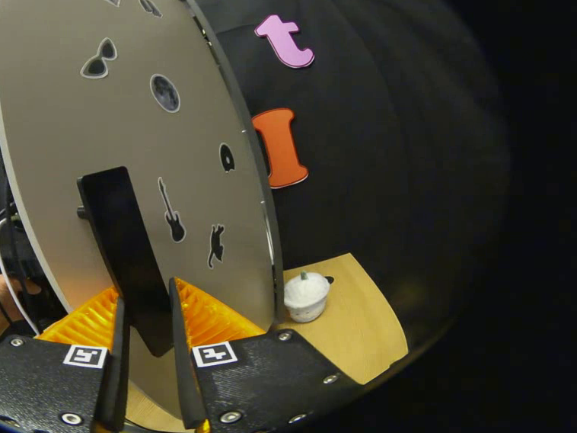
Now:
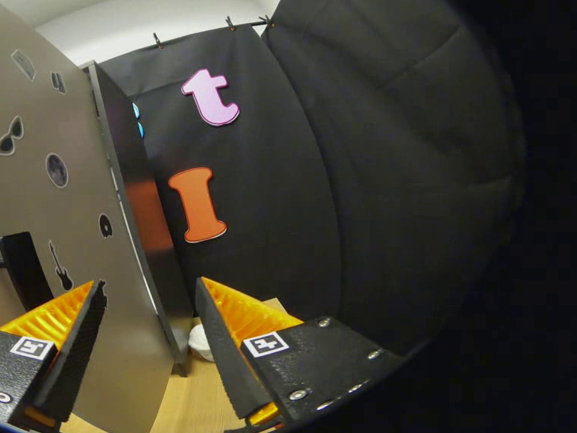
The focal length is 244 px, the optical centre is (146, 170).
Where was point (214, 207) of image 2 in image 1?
[296, 151]
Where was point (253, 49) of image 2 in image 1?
[316, 1]
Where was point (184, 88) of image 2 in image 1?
[258, 31]
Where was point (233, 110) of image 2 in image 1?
[308, 55]
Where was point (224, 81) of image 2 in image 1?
[295, 27]
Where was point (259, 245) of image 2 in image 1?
[337, 194]
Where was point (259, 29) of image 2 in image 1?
out of view
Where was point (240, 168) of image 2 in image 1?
[321, 112]
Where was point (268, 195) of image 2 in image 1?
[347, 143]
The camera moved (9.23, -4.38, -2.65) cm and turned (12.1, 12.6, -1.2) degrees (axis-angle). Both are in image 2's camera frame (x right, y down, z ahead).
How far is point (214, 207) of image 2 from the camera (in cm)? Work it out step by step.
Same point in image 1: (296, 151)
Lens distortion: too large to triangulate
Estimated depth ≈ 77.3 cm
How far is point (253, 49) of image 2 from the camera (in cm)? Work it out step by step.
Same point in image 1: (316, 1)
Lens distortion: too large to triangulate
Estimated depth ≈ 85.8 cm
